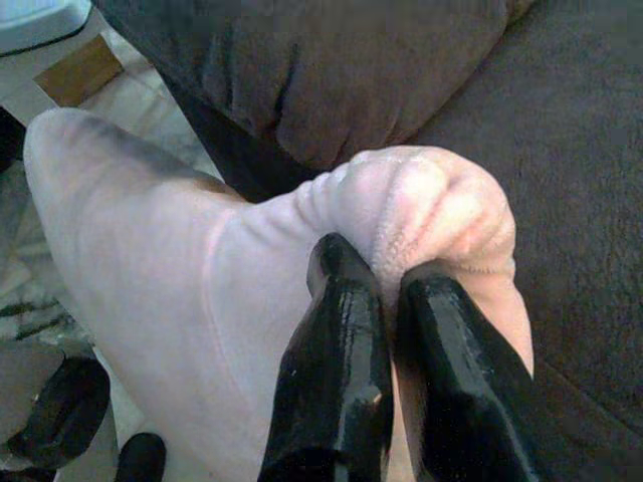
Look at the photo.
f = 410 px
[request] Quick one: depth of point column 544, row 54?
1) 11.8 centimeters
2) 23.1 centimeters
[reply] 2) 23.1 centimeters
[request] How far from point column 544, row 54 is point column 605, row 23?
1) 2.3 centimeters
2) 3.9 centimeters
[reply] 2) 3.9 centimeters
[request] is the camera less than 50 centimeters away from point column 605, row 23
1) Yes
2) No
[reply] 1) Yes
